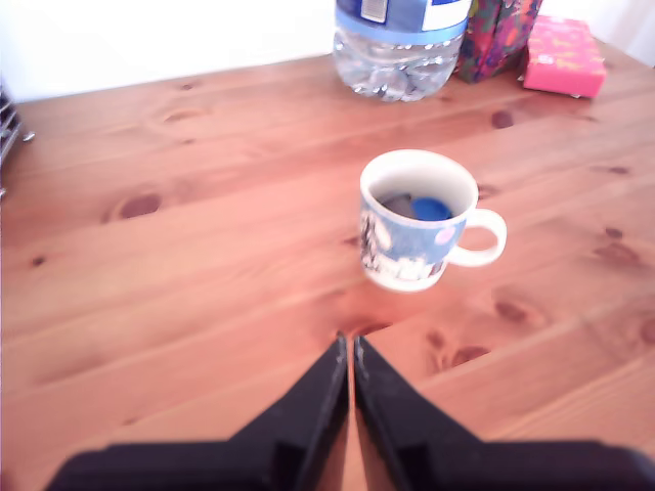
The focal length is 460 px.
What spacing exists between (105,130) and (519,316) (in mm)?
440

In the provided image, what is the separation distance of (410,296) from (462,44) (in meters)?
0.38

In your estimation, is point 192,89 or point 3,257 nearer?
point 3,257

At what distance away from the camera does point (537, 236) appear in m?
0.41

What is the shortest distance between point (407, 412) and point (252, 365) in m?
0.24

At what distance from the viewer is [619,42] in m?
0.86

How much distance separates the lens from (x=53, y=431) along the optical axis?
0.28m

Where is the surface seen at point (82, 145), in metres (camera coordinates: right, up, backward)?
(-0.250, 0.105, -0.467)

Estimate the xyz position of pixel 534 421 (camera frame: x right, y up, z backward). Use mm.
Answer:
(130, -110, -296)

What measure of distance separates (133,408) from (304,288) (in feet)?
0.46

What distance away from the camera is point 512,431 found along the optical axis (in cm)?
29.1

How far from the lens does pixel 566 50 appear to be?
59.6cm

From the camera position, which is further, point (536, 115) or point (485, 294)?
point (536, 115)

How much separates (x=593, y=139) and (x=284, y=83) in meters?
0.37

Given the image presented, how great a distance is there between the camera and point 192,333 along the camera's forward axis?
1.072ft

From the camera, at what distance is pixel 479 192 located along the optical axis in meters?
0.45

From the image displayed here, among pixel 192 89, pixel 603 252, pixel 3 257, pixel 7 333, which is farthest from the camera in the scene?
pixel 192 89

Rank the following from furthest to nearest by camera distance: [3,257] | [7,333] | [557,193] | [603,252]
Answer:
[557,193] → [603,252] → [3,257] → [7,333]

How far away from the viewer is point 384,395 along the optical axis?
9.2 cm

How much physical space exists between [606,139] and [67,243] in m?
0.56

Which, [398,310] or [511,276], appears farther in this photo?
[511,276]

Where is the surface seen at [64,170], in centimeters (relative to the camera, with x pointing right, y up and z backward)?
(-25.2, 7.5, -44.1)

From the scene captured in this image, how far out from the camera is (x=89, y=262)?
36.6 centimetres
